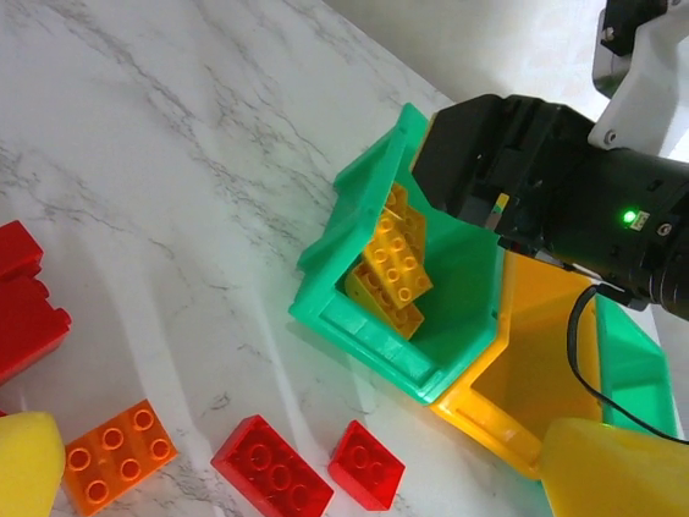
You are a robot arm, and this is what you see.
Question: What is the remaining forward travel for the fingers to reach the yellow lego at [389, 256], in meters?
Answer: 0.240 m

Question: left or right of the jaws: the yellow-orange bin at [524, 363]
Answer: right

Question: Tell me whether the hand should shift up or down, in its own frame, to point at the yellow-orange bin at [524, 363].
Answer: down

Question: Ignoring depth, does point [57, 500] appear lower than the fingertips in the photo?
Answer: yes

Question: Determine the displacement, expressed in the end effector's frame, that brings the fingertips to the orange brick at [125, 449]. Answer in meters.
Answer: left 0.081 m, down 0.097 m and forward 0.084 m

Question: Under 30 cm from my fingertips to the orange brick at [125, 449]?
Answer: yes

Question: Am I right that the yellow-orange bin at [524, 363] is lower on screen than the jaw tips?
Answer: no

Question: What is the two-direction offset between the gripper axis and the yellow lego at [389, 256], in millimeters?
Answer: right 60 mm and down 73 mm

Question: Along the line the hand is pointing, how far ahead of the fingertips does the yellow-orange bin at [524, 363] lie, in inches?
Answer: 10.8 in

